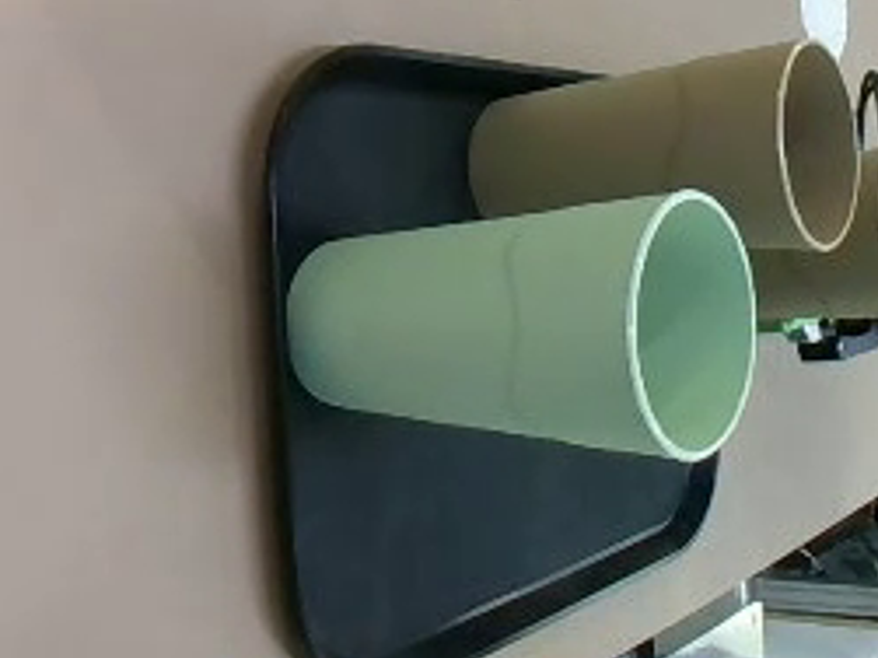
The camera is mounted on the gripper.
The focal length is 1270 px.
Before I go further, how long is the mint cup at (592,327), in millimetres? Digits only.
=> 169
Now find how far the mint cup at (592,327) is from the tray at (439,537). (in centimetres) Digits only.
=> 20.2
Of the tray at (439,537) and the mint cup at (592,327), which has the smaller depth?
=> mint cup
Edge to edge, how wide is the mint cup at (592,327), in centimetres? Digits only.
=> 7.0
